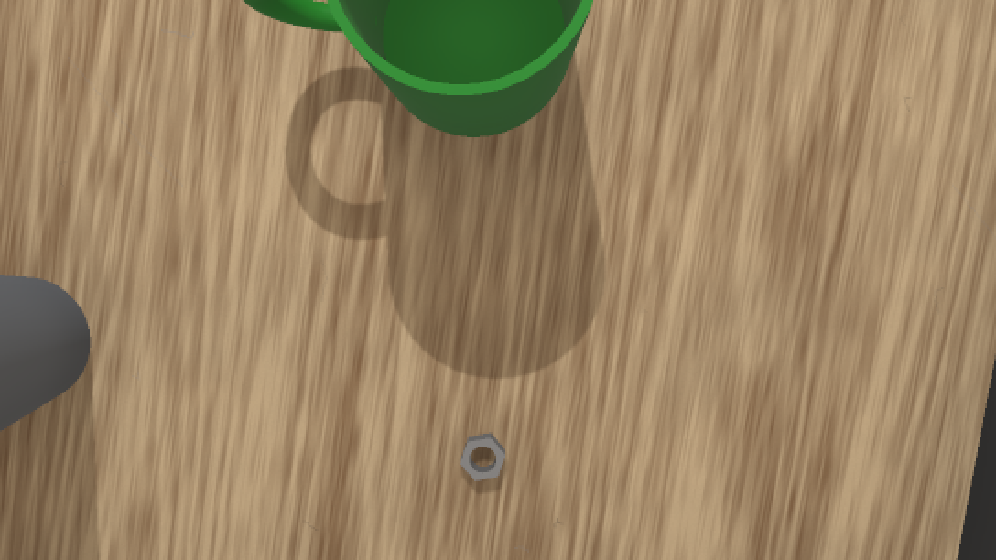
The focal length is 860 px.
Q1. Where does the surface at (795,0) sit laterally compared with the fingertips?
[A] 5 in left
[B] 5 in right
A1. B

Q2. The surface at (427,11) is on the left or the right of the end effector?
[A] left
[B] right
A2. A

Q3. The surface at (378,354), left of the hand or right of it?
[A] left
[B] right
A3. A

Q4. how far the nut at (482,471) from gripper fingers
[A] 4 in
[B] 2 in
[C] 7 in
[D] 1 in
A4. C

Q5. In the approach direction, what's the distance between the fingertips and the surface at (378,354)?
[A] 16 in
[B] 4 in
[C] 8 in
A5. C

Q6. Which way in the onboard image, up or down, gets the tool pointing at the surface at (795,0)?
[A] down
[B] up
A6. B

